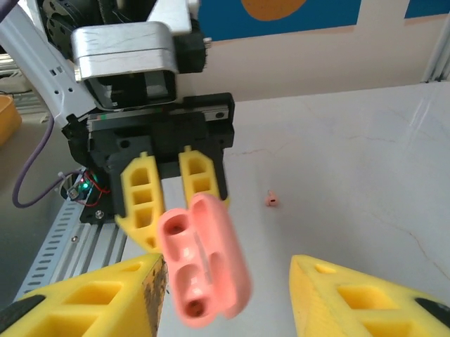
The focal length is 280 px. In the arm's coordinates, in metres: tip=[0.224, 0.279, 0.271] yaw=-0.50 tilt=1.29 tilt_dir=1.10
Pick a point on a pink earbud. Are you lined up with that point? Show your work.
Pink earbud: pixel (271, 199)
Going straight down, the gripper lands at: (233, 308)
Gap right in the picture: about 0.050 m
Gap up in the picture: about 0.240 m
Picture right, in the arm's axes = (cos(yaw), sin(yaw)) = (cos(-0.50), sin(-0.50)) = (0.878, -0.479)
Picture up, in the arm's axes = (-sin(yaw), cos(yaw)) = (0.479, 0.878)
Move = gap right * picture right + gap up * picture up = 0.050 * (0.878, -0.479) + 0.240 * (0.479, 0.878) = (0.159, 0.187) m
New position = tip + move = (0.224, 0.279) + (0.159, 0.187) = (0.383, 0.466) m
Distance to move = sqrt(0.159^2 + 0.187^2) = 0.245 m
Lined up (within 0.02 m)? 0.245 >= 0.02, so no
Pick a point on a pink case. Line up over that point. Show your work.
Pink case: pixel (209, 282)
Going straight down, the gripper lands at: (233, 308)
Gap right in the picture: about -0.012 m
Gap up in the picture: about 0.014 m
Picture right, in the arm's axes = (cos(yaw), sin(yaw)) = (cos(-0.50), sin(-0.50)) = (0.878, -0.479)
Picture up, in the arm's axes = (-sin(yaw), cos(yaw)) = (0.479, 0.878)
Move = gap right * picture right + gap up * picture up = -0.012 * (0.878, -0.479) + 0.014 * (0.479, 0.878) = (-0.004, 0.018) m
New position = tip + move = (0.224, 0.279) + (-0.004, 0.018) = (0.220, 0.297) m
Distance to move = sqrt((-0.004)^2 + 0.018^2) = 0.018 m
Already lined up (within 0.02 m)? 0.018 < 0.02, so yes
